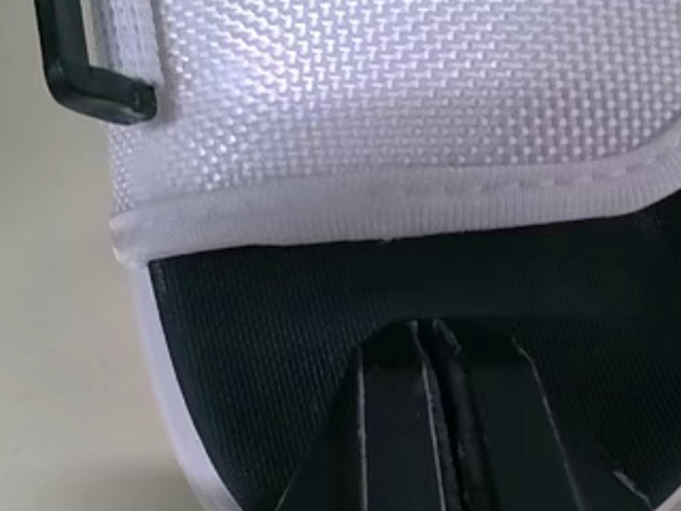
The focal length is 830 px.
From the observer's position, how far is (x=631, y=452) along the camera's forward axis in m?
0.098

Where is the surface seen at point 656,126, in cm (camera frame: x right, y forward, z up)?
(3.5, 9.1, 1.4)

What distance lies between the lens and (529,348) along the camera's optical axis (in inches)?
3.89

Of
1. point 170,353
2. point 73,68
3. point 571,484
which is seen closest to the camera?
point 571,484

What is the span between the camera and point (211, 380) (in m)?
0.104

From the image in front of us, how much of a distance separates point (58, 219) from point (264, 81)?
0.043 m

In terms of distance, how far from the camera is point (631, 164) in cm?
9.1

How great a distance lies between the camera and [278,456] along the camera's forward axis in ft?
0.331

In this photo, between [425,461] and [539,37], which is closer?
[425,461]

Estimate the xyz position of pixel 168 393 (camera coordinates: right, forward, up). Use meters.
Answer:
(-0.022, 0.106, -0.018)

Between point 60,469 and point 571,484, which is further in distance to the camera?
point 60,469

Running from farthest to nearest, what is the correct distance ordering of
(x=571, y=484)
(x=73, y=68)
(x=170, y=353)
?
1. (x=170, y=353)
2. (x=73, y=68)
3. (x=571, y=484)

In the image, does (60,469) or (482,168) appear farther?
(60,469)

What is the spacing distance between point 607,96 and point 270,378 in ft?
0.169

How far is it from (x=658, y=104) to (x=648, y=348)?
30mm

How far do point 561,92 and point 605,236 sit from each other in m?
0.020

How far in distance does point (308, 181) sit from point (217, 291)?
0.067 feet

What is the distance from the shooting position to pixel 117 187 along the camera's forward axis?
0.103 metres

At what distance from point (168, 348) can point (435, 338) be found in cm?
3.7

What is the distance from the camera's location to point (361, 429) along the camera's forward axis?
2.76 inches

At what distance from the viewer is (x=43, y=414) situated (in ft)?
0.372

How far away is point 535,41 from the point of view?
0.091m

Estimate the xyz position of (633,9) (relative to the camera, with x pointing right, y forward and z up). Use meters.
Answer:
(0.032, 0.091, 0.027)
